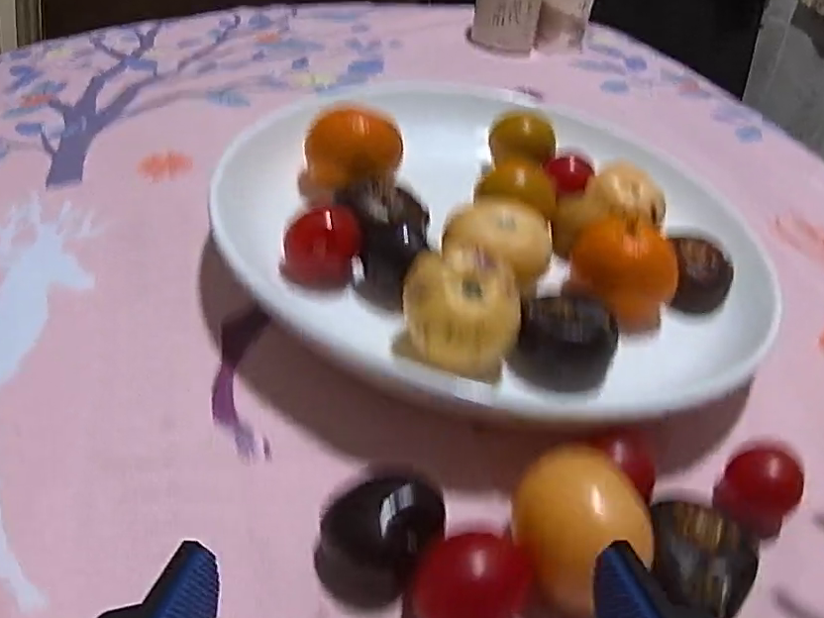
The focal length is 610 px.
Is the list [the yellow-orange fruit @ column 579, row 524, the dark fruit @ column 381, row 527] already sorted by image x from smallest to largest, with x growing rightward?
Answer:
no
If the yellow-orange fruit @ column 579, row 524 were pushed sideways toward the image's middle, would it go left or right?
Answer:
left
